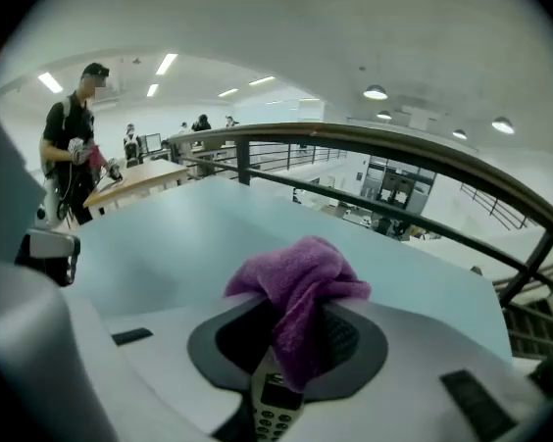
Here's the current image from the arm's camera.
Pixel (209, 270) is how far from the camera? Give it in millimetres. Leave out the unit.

276

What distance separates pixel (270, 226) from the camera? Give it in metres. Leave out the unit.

0.393

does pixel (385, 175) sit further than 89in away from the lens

Yes

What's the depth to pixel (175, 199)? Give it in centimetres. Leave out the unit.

54.4

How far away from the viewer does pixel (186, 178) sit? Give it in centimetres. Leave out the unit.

107.8

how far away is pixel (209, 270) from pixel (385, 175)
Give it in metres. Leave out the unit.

7.423

